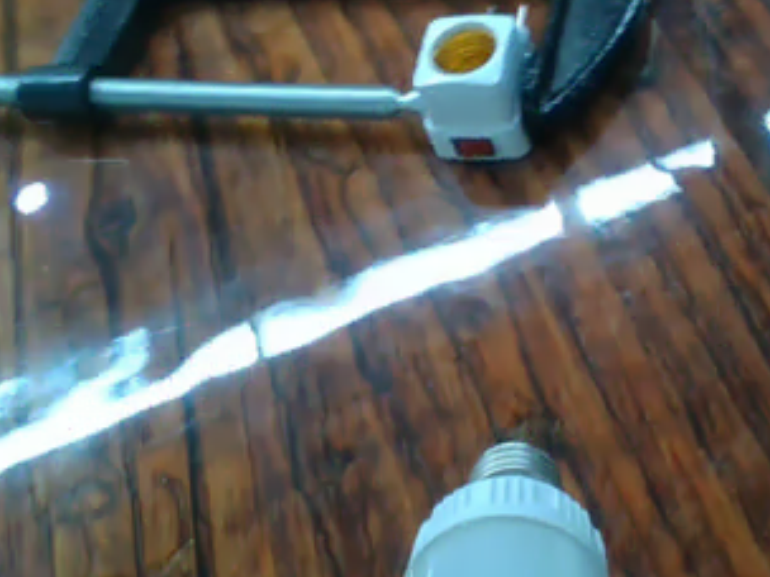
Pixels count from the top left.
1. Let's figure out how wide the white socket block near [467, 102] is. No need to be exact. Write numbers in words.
four centimetres
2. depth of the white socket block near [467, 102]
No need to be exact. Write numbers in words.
forty-seven centimetres
